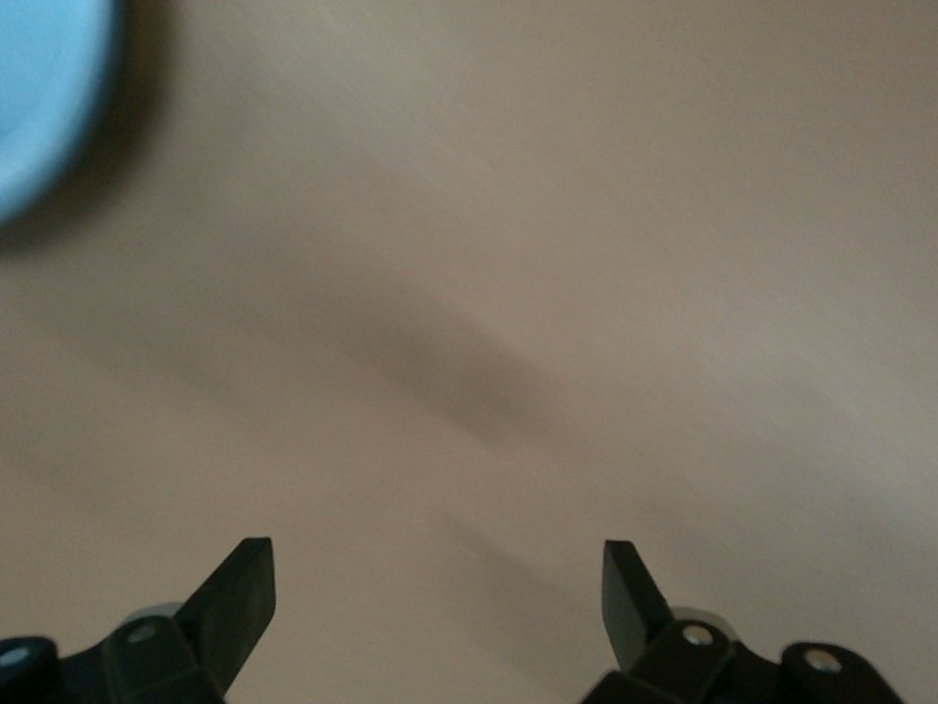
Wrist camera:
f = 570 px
| jaw alignment to the blue plate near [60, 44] | Left by 5.8 inches and up by 7.0 inches. |
| the blue plate forward offset from the fingertips along the tool axis | 2.6 inches. |
